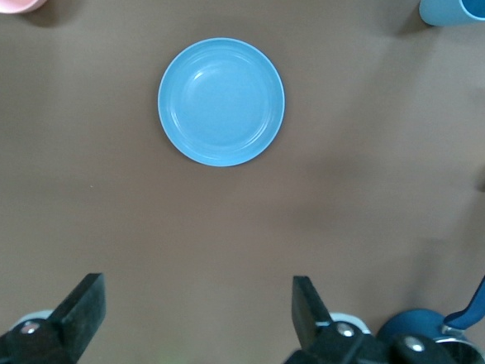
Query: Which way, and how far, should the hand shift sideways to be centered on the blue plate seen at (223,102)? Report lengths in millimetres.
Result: Right: 14 mm.
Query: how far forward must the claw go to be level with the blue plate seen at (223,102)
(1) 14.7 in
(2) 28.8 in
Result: (1) 14.7 in
